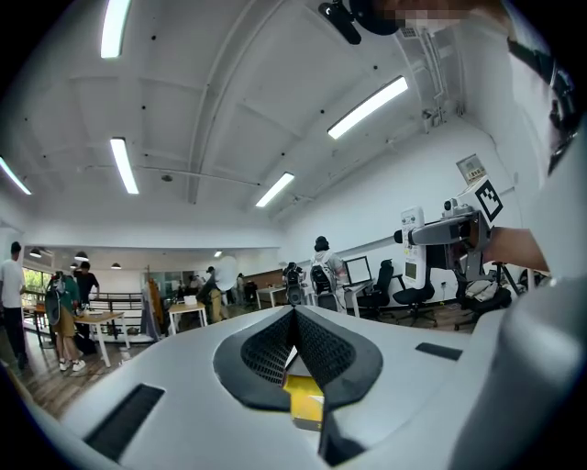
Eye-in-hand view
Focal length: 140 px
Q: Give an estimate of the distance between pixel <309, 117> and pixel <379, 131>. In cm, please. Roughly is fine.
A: approx 132 centimeters
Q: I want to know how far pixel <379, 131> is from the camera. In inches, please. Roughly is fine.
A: Estimated at 76 inches.
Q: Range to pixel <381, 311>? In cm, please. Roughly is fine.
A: Close to 239 centimeters.
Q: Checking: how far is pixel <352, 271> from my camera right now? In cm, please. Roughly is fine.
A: About 233 centimeters.
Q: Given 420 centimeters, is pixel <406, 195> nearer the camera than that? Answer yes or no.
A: yes
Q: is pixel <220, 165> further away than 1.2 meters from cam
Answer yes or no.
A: yes
